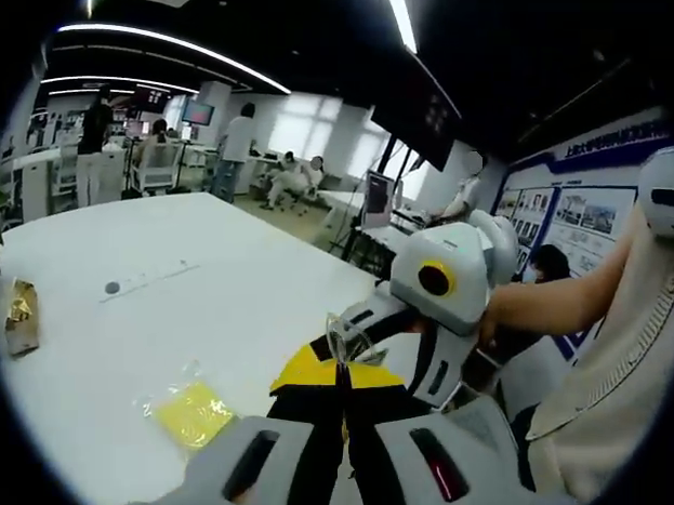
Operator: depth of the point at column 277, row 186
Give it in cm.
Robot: 379.1 cm
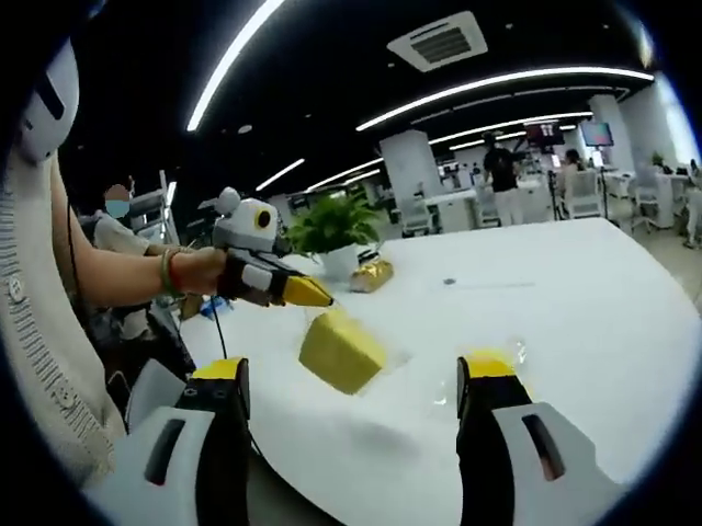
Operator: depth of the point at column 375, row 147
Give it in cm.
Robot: 518.5 cm
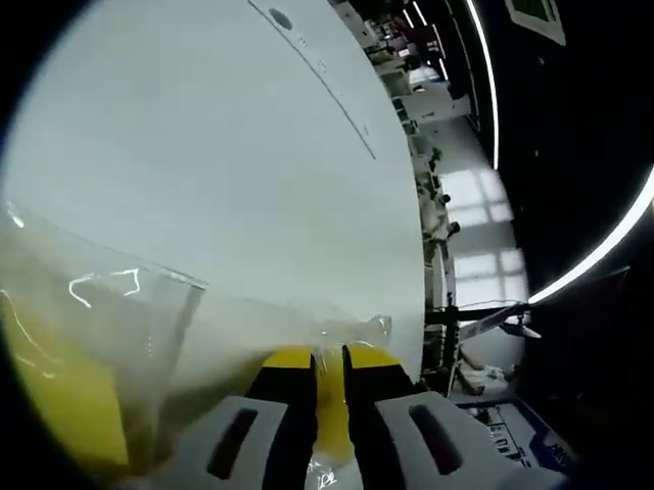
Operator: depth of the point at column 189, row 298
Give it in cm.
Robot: 7.3 cm
